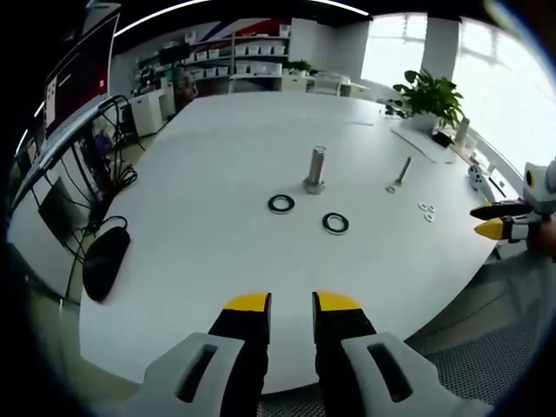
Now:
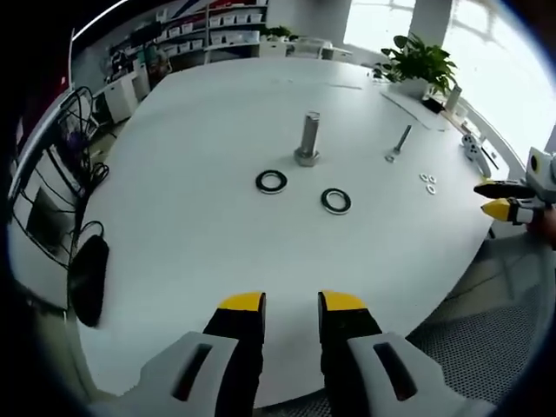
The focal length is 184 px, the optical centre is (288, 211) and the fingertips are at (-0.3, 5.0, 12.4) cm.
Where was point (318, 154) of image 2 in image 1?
[323, 183]
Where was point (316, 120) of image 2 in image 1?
[322, 153]
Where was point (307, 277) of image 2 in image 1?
[306, 286]
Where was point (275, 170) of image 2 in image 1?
[285, 195]
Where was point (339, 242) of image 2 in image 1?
[336, 258]
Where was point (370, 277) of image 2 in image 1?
[363, 290]
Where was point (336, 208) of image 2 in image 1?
[335, 229]
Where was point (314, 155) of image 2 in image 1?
[320, 184]
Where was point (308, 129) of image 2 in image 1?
[315, 161]
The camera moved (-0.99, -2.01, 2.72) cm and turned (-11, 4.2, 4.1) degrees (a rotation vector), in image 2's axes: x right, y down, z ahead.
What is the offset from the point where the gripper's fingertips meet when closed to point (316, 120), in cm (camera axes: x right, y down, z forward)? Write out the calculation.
In image 1: (322, 153)
Lens distortion: too large to triangulate
Estimated depth ≈ 18.4 cm
Right of the camera ≈ 3.1 cm
Down from the camera ≈ -10.0 cm
From the fingertips = (right, down, depth) − fingertips = (3.1, -10.0, 18.4) − (-0.3, 5.0, 12.4) = (3.4, -15.0, 6.0) cm
Between the fingers? no
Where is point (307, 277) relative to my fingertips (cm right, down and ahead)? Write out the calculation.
In image 1: (306, 286)
Lens distortion: small
With the camera's turn undone = (306, 286) rotated by (11, -4.2, -4.1) degrees = (296, 246)
Shift in y = 246 − 277 = -31 px
Pixels from centre = 246 − 211 = 35 px
Depth = (focal length × move down − pixels from centre × move ahead) ÷ shift = (184 × (-2.01) − 35 × 2.72) ÷ (-31) = (-369.84 − 95.2) ÷ (-31) = -465.04 ÷ (-31) = 15.0 cm
Right of the camera ≈ 1.6 cm
Down from the camera ≈ 5.7 cm
From the fingertips = (right, down, depth) − fingertips = (1.6, 5.7, 15.0) − (-0.3, 5.0, 12.4) = (1.9, 0.7, 2.6) cm
Between the fingers? no
